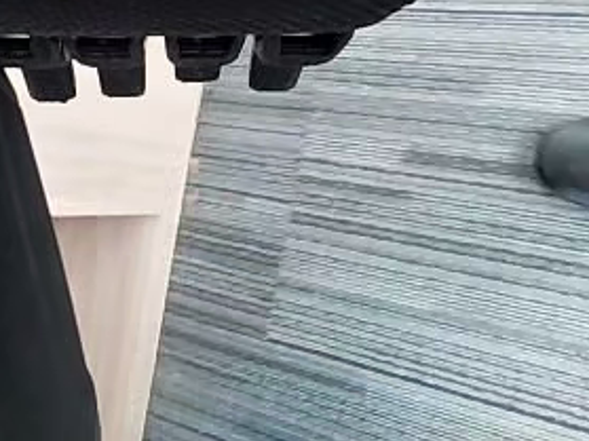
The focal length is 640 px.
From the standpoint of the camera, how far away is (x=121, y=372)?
63.0 centimetres

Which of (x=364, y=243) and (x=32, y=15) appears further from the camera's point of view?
(x=364, y=243)

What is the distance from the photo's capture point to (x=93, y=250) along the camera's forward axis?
2.015 feet

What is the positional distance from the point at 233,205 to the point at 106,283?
0.15 metres

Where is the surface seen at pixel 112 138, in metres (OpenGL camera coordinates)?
(-0.169, 0.078, -0.575)

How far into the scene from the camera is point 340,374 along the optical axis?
2.006ft

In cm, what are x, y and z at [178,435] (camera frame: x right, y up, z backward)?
(-12.4, -23.0, -66.7)

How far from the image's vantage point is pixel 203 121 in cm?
64.9

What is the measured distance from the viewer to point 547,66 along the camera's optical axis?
1.816 ft

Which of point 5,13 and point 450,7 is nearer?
point 5,13

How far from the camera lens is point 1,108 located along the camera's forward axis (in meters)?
0.06

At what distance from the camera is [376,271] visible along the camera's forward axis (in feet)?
1.97

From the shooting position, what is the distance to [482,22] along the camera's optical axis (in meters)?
0.57

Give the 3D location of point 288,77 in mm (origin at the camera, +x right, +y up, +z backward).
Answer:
(-2, 29, -131)

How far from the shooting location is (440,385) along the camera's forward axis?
0.58 metres

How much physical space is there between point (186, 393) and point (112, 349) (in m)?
0.10

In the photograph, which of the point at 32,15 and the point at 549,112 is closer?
the point at 32,15

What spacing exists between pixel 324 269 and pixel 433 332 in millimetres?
109

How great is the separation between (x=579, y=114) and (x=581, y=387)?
0.705ft

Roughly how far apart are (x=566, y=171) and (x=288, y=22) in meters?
0.50

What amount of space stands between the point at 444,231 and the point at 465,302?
0.208 ft
